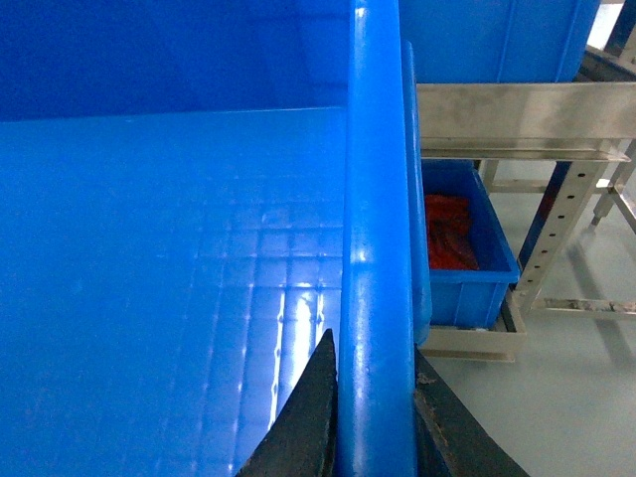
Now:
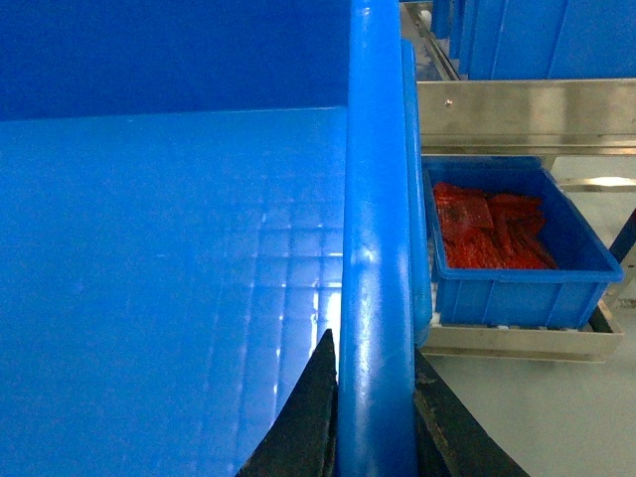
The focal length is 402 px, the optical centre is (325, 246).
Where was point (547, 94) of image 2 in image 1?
hidden
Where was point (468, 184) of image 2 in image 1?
hidden
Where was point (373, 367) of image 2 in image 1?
moved
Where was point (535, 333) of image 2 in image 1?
[443, 332]
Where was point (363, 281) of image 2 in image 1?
moved
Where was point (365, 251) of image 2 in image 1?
moved
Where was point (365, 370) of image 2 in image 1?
moved
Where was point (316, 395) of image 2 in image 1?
on the gripper
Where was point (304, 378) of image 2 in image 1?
on the gripper
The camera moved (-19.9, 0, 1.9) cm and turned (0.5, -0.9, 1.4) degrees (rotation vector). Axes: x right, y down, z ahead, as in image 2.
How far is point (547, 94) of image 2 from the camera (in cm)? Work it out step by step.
In image 1: hidden, so can't triangulate
Depth by eye ≈ 52.1 cm
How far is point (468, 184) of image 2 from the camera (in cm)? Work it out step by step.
In image 1: hidden, so can't triangulate
Depth by eye ≈ 125.8 cm
